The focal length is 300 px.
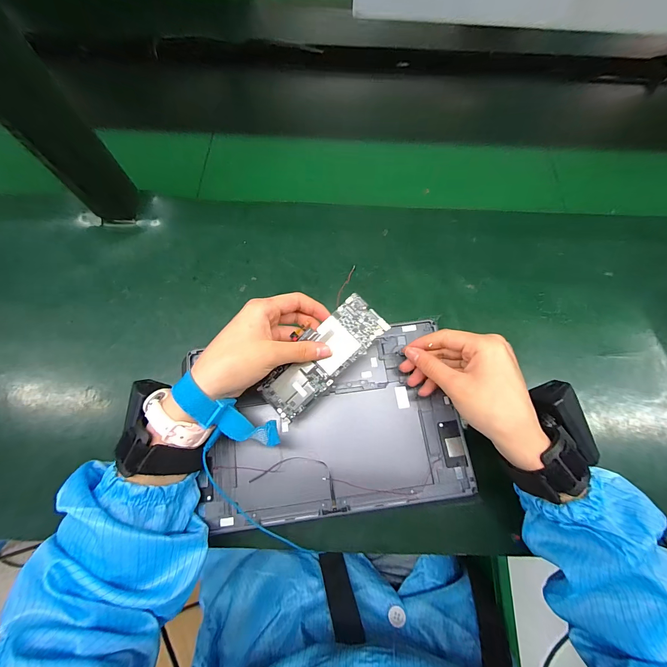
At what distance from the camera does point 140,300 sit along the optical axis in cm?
35.8

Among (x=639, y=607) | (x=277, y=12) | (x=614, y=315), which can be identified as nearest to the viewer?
(x=639, y=607)

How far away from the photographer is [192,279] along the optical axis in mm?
363

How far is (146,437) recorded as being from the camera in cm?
22.1

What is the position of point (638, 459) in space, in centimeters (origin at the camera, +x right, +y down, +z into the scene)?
(30.9, 12.7, 30.1)

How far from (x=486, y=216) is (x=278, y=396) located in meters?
0.34

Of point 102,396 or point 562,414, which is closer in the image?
point 562,414

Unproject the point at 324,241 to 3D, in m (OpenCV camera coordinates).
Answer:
(-0.011, -0.117, 0.380)

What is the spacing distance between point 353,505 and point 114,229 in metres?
0.43

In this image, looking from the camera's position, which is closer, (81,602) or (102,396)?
(81,602)

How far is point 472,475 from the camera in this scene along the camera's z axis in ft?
0.87

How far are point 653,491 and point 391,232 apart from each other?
15.07 inches

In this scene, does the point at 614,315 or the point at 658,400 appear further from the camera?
the point at 614,315

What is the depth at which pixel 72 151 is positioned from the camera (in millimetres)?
303

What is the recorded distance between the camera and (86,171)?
320 mm

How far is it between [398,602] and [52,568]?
1.158ft

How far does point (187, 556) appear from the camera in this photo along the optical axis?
22.6cm

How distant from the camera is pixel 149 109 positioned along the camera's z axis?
617 mm

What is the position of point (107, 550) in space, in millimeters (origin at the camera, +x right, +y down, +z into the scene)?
(-154, 148, 201)

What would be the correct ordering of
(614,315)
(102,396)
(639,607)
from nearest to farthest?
(639,607) → (102,396) → (614,315)

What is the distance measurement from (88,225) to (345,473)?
43.7cm

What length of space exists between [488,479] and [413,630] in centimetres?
20.3

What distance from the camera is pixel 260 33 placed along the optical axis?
699 millimetres
